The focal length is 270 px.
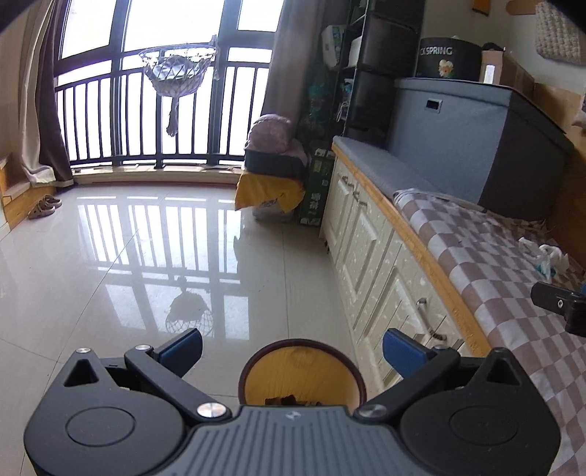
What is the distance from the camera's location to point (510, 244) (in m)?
0.476

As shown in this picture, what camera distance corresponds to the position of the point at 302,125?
1525 millimetres

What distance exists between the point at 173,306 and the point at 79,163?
6.197 feet

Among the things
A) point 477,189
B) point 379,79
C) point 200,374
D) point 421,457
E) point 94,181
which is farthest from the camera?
point 94,181

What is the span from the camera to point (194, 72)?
101.0 cm

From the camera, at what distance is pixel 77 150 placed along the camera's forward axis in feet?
5.302

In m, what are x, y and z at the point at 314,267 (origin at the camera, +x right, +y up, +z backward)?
(0.098, 0.001, -1.247)

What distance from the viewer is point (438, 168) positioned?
734 millimetres

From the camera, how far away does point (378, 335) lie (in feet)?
2.192

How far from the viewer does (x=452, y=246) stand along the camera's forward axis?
0.390 metres

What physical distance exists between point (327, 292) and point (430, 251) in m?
0.704

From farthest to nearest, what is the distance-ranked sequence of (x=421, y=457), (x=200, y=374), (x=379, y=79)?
1. (x=379, y=79)
2. (x=200, y=374)
3. (x=421, y=457)

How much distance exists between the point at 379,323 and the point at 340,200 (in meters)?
0.614

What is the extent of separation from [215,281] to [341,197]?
0.622 metres

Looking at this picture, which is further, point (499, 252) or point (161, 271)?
point (161, 271)

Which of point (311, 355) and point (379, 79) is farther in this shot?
point (379, 79)

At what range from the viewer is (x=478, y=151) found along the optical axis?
0.546 meters

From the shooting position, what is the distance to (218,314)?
0.940m

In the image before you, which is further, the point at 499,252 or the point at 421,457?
the point at 499,252

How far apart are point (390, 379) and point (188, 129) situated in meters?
1.960

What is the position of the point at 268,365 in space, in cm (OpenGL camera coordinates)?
(-5.2, -21.1, -56.3)

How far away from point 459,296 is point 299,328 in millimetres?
654

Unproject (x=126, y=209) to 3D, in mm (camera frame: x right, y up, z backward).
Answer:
(-1039, 359, -1457)
